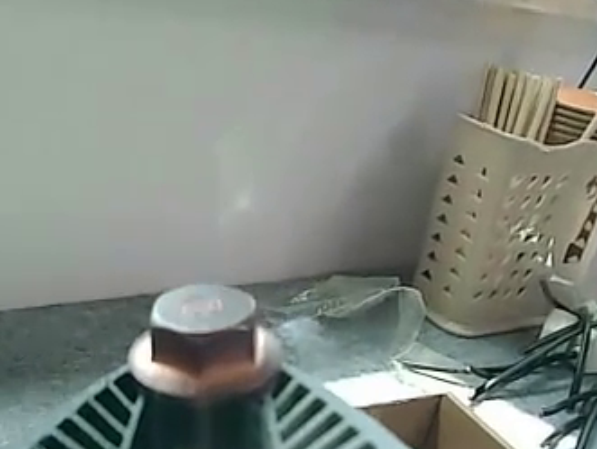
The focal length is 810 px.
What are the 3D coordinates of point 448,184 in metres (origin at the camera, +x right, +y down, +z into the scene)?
(0.113, -0.030, 0.632)

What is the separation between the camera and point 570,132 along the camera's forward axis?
2.161 feet

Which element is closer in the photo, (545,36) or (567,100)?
(567,100)

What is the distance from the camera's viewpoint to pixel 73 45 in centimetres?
47.8

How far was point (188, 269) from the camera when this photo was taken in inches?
23.39

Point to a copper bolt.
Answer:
(210, 336)

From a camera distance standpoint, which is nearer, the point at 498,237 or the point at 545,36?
the point at 498,237

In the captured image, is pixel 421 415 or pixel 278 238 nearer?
pixel 421 415

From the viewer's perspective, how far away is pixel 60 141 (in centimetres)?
49.6

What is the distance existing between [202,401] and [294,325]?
0.485 m

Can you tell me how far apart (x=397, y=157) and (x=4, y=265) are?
0.330 metres

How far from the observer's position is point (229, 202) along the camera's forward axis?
1.949 ft

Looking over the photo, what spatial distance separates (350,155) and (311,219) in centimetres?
5.8

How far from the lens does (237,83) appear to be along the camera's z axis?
558 mm

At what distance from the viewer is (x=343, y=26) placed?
23.36 inches

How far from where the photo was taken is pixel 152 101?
1.721ft

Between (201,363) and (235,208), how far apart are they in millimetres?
487

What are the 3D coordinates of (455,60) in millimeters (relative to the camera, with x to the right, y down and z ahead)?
(126, -132, 675)
